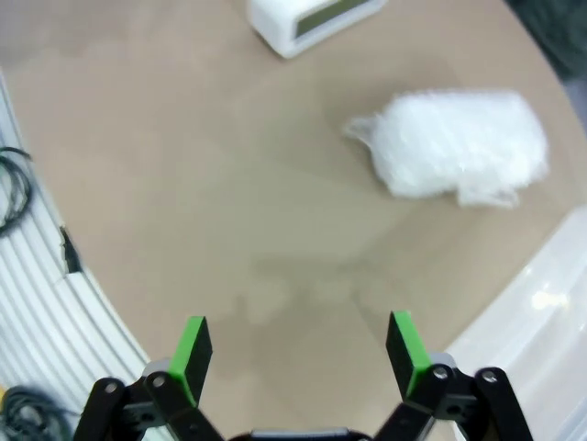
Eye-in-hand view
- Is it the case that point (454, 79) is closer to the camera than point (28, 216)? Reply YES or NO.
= YES
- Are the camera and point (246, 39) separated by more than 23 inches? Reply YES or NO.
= NO
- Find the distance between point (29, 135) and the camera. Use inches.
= 10.1
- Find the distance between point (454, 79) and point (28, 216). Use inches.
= 22.7
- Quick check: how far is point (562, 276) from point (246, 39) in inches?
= 17.6
